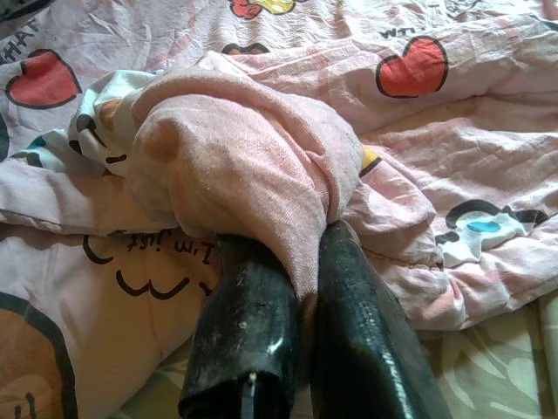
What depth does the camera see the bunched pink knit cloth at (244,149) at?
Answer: 0.072 meters.
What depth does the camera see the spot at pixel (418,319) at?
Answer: 0.236 meters.
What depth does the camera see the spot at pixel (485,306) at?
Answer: 0.244 meters.
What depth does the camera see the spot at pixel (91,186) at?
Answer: 0.287 meters.
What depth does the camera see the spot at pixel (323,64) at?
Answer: 0.331 meters.
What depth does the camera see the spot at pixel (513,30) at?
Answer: 0.317 meters.
